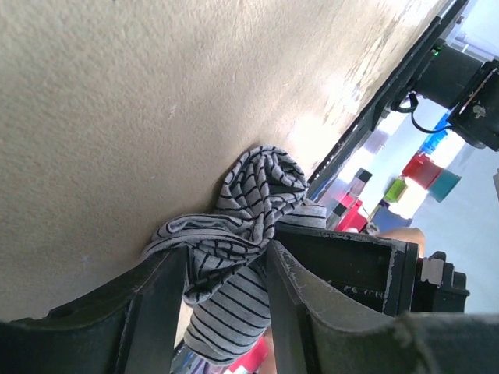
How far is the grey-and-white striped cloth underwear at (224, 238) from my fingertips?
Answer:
About 0.006 metres.
